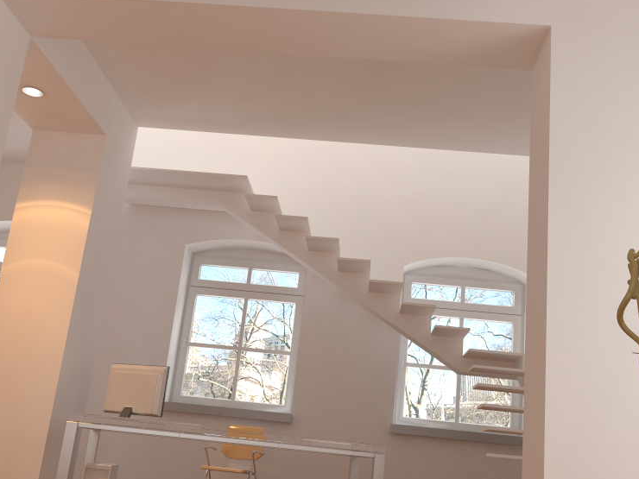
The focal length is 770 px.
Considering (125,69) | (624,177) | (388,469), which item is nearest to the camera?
(624,177)

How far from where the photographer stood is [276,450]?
7425 millimetres

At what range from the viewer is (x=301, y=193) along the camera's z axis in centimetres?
816

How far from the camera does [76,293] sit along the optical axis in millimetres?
5996

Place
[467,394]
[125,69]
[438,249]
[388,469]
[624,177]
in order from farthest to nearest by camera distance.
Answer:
[467,394], [438,249], [388,469], [125,69], [624,177]

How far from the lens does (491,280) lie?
26.7ft

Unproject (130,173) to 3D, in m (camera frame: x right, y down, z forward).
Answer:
(-1.79, -0.62, 7.27)

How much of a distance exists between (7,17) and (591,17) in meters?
3.38

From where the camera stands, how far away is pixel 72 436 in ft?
17.3

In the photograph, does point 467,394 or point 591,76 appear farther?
point 467,394

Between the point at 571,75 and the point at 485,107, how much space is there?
197 cm

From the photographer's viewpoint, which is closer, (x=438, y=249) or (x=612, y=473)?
(x=612, y=473)

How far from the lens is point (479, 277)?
26.8ft

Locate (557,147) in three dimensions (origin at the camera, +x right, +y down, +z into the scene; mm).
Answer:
(1236, -480, 3956)

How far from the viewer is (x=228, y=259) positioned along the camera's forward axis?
27.4ft

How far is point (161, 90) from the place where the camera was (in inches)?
249

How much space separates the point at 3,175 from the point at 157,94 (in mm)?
2926

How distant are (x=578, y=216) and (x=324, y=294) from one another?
424 centimetres

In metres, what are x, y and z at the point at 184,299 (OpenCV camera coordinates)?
(-1.44, 0.64, 8.21)

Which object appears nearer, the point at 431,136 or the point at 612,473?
the point at 612,473

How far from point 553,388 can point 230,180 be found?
13.9 ft

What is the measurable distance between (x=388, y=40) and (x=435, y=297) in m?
5.86

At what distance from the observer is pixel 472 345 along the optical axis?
9693mm
